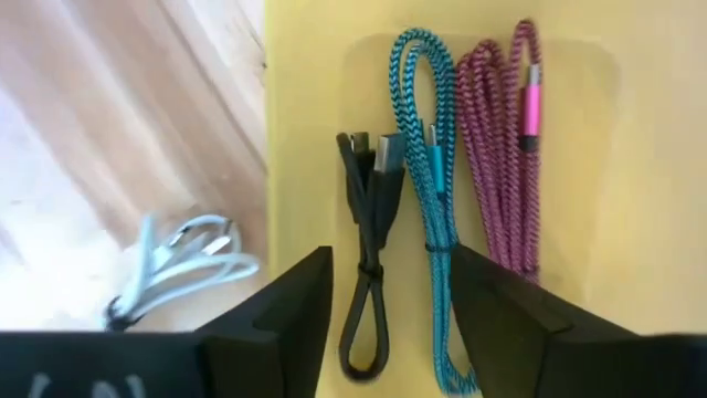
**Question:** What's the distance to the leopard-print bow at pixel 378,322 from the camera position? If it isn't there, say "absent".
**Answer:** absent

